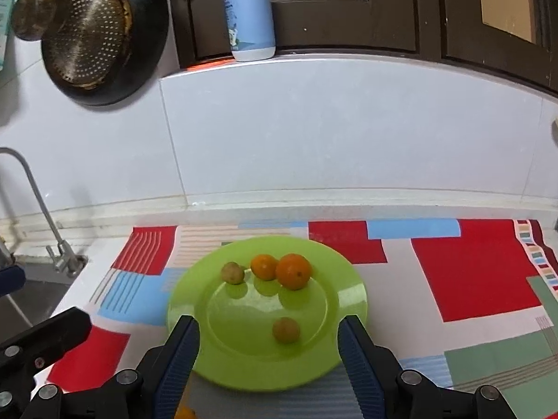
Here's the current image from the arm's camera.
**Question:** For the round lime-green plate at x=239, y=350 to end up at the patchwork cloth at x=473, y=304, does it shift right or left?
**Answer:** Right.

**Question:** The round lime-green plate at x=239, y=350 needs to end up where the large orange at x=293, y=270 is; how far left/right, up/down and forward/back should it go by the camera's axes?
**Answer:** Right by 56 millimetres, up by 76 millimetres, forward by 42 millimetres.

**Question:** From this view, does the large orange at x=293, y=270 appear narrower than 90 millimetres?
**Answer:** Yes.

